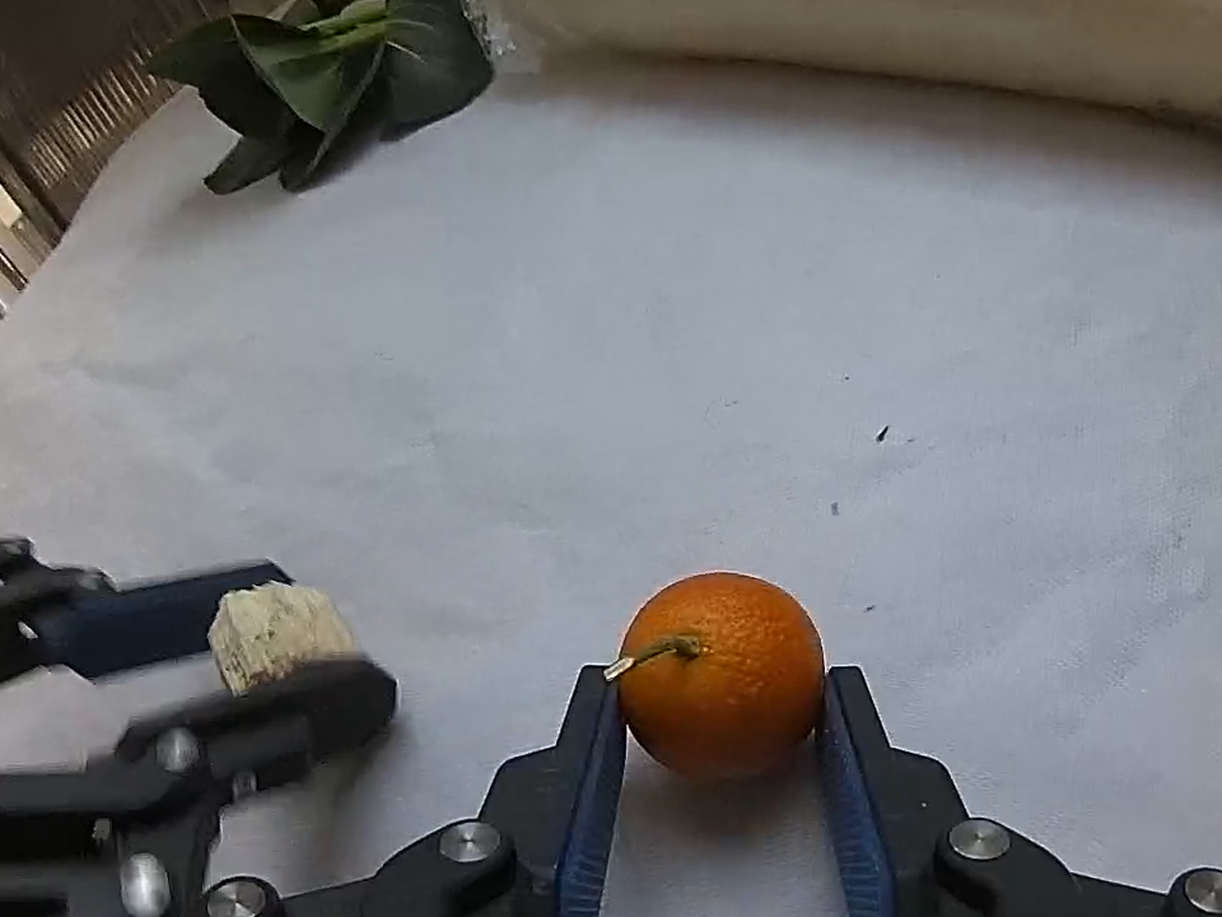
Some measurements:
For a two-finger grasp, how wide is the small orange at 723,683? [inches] 1.2 in
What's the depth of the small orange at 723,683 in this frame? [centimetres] 10.8 cm
